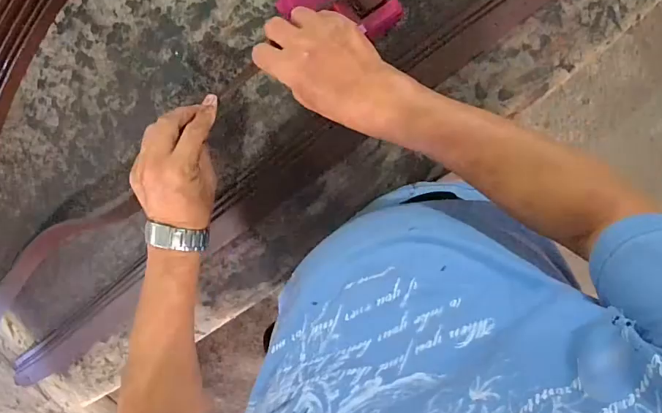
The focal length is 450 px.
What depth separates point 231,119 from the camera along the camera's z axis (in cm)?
52.1

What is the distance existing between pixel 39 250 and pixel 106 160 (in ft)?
0.651

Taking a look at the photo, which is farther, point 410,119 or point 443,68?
point 443,68

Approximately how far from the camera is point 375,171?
53.1 cm

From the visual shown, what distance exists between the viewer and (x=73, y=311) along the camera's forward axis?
23.33 inches

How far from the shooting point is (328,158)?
529 mm

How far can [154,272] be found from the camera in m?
0.398

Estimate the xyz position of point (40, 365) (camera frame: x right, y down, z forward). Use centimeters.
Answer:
(-50.2, 29.2, 63.0)

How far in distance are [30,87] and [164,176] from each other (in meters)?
0.323

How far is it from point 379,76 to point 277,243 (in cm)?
27.0

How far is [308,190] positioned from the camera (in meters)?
0.538

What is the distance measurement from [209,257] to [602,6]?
0.618 meters

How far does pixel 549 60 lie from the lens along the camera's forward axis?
1.625 feet

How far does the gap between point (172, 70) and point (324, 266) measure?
311mm

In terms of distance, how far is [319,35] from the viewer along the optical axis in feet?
1.157

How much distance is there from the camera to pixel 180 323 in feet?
1.295

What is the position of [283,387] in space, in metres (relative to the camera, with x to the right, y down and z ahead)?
(-0.032, 0.123, 0.286)

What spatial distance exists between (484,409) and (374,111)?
0.808 feet

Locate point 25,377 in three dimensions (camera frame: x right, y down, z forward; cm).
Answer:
(-55.1, 32.9, 63.7)
